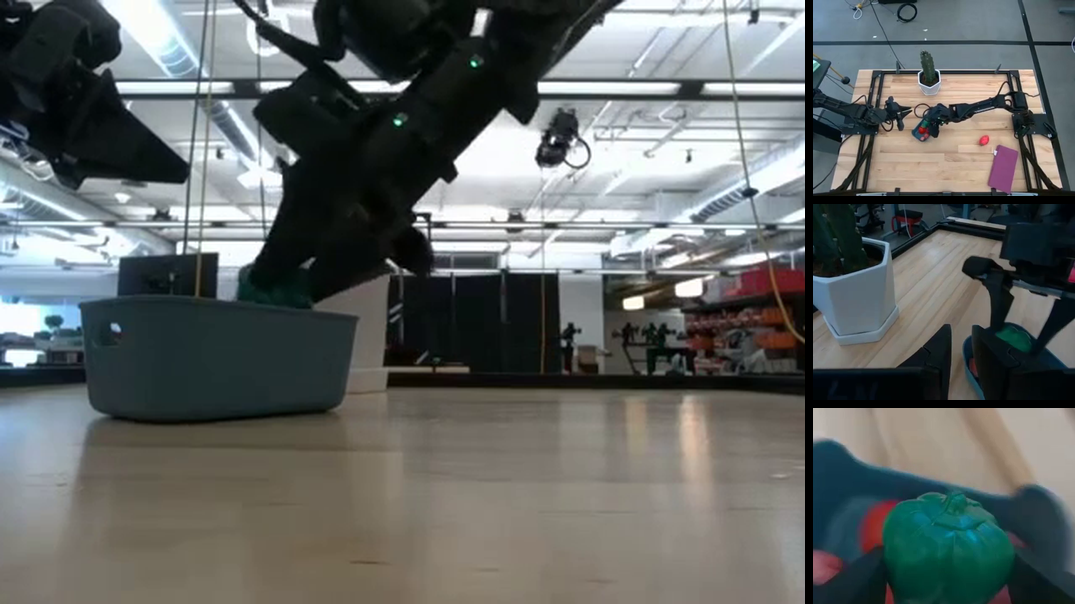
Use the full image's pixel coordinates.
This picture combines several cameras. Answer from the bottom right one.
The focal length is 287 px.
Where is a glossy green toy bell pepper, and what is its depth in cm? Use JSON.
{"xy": [947, 560], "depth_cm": 8.5}
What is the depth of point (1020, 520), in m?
0.151
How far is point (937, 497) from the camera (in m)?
0.101
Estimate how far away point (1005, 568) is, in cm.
9.3
